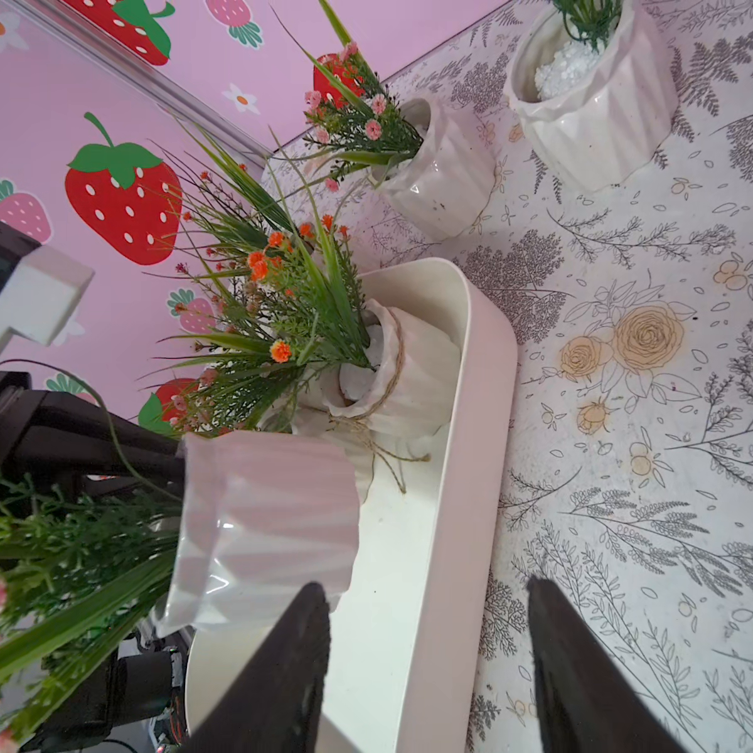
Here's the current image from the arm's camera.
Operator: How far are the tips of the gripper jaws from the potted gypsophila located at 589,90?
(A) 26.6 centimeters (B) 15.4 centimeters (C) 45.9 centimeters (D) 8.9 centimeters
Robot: A
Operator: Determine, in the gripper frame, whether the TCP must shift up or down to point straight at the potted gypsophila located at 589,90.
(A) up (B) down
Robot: A
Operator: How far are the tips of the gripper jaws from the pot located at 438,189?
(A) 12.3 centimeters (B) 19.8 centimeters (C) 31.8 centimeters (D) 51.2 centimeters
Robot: C
